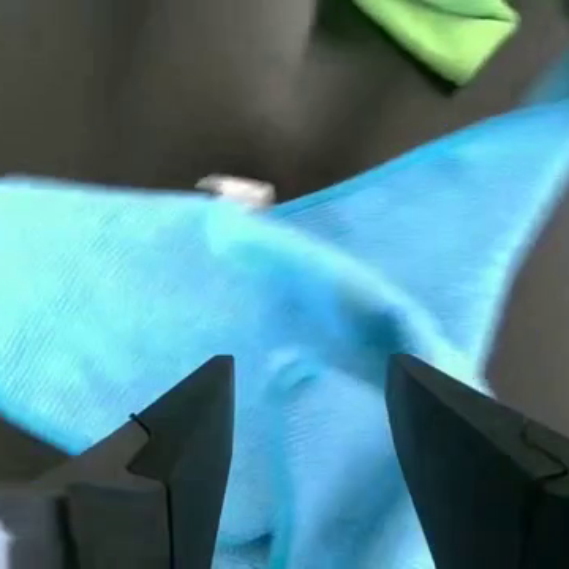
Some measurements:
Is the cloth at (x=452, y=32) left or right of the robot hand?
Right.
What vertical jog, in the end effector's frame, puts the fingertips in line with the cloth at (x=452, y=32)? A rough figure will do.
9 cm up.
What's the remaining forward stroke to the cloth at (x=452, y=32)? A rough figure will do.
23 cm.
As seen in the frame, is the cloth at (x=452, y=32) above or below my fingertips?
Above.
